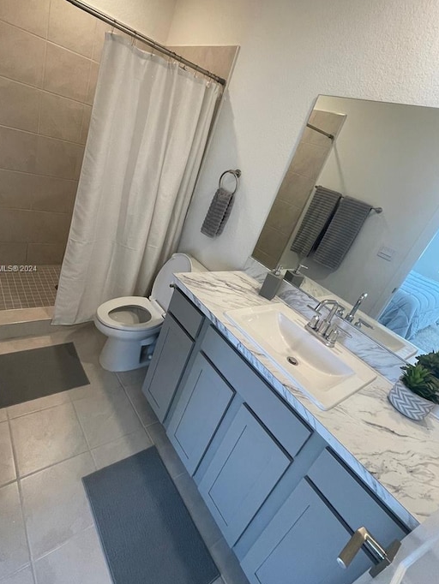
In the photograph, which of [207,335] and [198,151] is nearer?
[207,335]

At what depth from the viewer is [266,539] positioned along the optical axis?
1119 mm

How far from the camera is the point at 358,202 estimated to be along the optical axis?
1.31m

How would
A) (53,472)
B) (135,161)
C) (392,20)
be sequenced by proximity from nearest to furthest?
(392,20), (53,472), (135,161)

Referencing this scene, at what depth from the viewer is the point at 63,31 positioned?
171 cm

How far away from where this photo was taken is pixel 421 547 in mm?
544

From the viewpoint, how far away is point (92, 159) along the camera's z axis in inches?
59.8

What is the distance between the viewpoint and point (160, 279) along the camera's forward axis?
6.66 ft

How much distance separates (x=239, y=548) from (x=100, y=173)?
1.85 meters

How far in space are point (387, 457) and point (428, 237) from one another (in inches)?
30.2

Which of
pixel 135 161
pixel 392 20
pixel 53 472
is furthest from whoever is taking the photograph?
pixel 135 161

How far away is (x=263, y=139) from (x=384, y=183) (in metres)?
0.69

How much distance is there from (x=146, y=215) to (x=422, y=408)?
1.65m

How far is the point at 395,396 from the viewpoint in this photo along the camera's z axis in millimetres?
1114

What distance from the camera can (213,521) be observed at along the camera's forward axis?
145 centimetres

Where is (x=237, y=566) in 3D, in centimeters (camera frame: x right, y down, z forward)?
(6, 113, 133)

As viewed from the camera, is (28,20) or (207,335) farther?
(28,20)

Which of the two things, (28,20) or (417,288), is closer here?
(417,288)

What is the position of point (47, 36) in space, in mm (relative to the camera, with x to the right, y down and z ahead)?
(-1091, -1628, 1670)

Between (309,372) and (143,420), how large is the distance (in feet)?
3.27

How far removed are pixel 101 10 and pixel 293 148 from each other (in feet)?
5.30

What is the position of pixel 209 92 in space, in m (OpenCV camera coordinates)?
(-0.06, -1.20, 1.67)

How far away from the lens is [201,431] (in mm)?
1381
